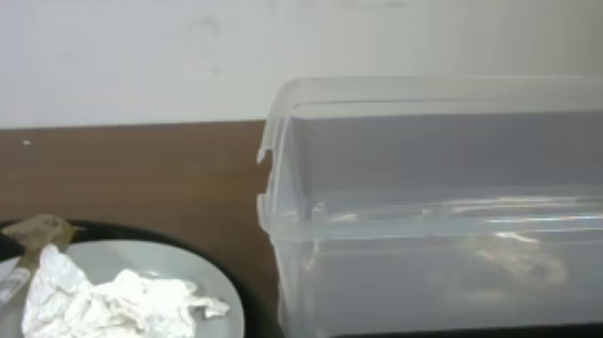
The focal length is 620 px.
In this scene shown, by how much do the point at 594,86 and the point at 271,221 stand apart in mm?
276

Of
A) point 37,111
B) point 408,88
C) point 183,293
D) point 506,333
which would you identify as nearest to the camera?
point 506,333

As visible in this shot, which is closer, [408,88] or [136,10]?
[408,88]

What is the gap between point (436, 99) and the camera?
16.76 inches

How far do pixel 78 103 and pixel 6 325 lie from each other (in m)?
0.302

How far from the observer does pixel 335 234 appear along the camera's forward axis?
0.267 metres

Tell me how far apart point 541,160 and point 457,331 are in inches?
8.28

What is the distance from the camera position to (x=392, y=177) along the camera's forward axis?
45.7cm

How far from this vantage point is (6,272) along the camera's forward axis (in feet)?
1.290

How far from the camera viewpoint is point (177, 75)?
61.4 cm

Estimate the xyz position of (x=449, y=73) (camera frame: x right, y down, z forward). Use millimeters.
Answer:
(148, -96, 599)

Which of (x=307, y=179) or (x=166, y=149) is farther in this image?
(x=166, y=149)

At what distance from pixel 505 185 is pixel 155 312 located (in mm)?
262

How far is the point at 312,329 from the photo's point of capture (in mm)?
315

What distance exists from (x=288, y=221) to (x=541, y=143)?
0.249 metres

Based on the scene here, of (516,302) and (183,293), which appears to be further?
(183,293)

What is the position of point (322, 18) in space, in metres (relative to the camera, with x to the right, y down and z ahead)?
(0.021, -0.141, 0.582)

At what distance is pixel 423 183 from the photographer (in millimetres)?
458

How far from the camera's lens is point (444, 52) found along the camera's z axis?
590 mm

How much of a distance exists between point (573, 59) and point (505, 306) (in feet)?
1.238

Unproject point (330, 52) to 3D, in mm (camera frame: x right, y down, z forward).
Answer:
(29, -112, 597)

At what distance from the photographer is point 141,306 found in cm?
36.6

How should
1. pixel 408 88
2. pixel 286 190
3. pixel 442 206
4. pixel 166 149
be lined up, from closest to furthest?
pixel 286 190, pixel 408 88, pixel 442 206, pixel 166 149
